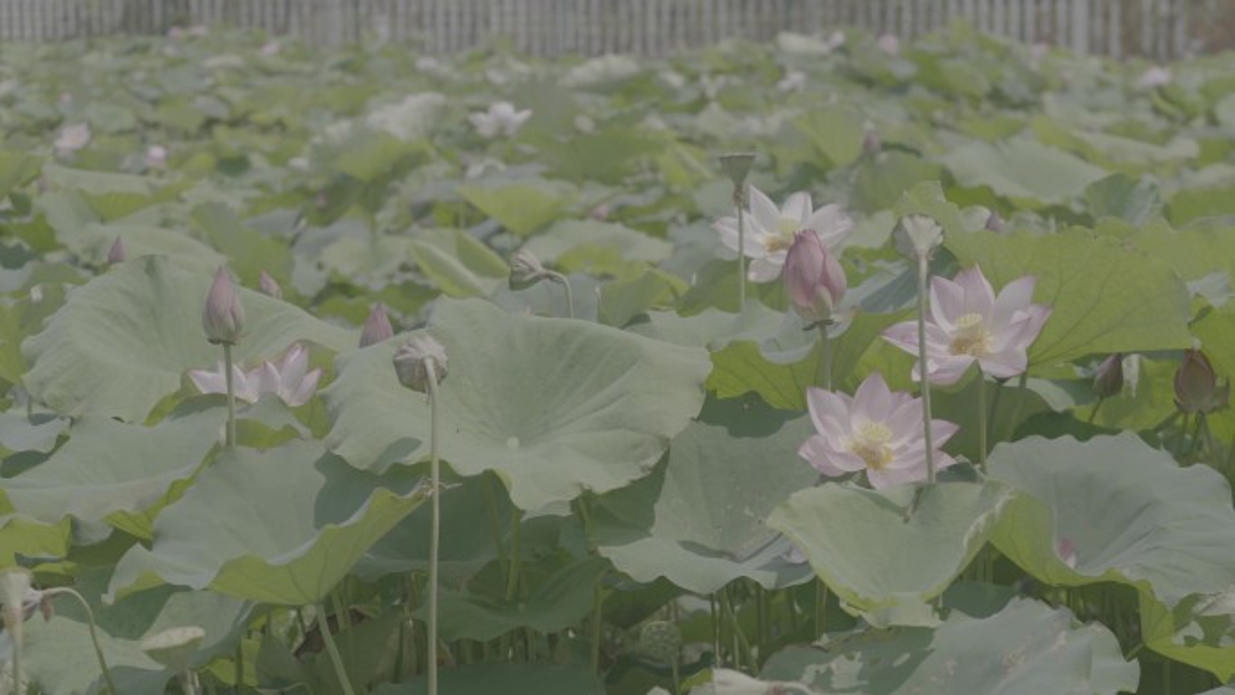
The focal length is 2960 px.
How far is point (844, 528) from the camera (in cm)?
335.9
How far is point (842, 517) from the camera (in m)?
3.362
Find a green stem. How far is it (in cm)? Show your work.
Pixel: (923, 367)
Opposite edges: (916, 506), (919, 255)
Apparent size = √((919 - 916)² + (506 - 255)²) = 251 px
True size ≈ 28.9 cm
Depth = focal length · true size / apparent size = 2960 · 28.9 / 251 = 340.8 cm
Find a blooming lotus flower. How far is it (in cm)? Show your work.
Pixel: (974, 327)
Opposite edges: (889, 342), (1049, 309)
Apparent size = √((1049 - 889)² + (342 - 309)²) = 163 px
True size ≈ 20.6 cm
Depth = focal length · true size / apparent size = 2960 · 20.6 / 163 = 374.1 cm
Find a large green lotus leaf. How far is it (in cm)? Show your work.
Pixel: (524, 401)
Opposite edges: (329, 405), (701, 401)
Apparent size = √((701 - 329)² + (405 - 401)²) = 372 px
True size ≈ 45.5 cm
Depth = focal length · true size / apparent size = 2960 · 45.5 / 372 = 362.0 cm
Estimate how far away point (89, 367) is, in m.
4.023
